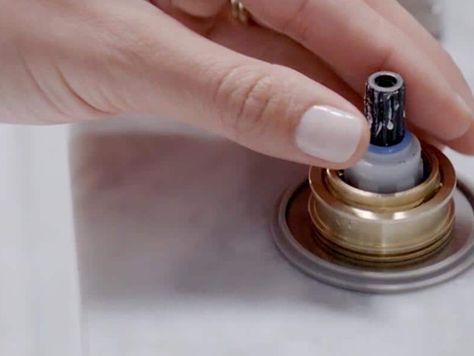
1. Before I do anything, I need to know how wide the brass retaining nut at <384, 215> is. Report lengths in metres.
About 0.034m.
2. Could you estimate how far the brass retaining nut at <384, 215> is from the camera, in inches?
About 14.8in.
